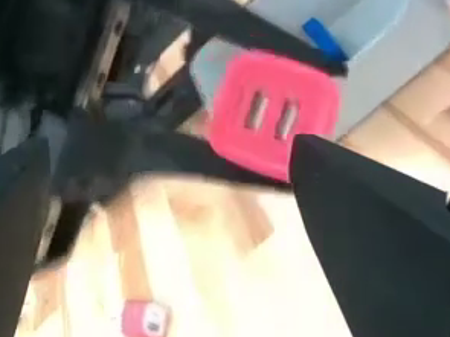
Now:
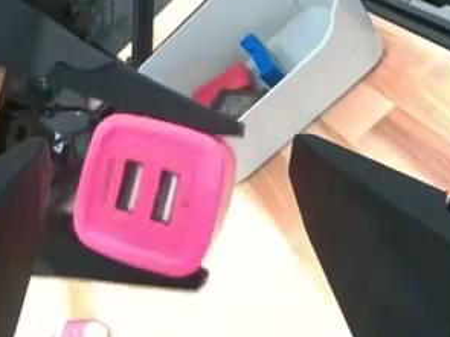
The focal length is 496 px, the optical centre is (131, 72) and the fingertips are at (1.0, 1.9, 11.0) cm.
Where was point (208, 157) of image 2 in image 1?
[323, 90]
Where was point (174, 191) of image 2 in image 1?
[293, 116]
